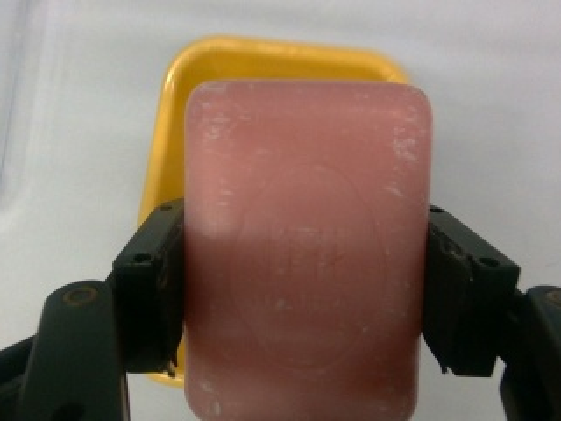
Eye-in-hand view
the pink soap bar @ (307, 244) camera range (inches) ... 2.8
the yellow soap dish @ (176, 106) camera range (inches) ... 5.7
the surface at (428, 385) camera range (inches) ... 6.6
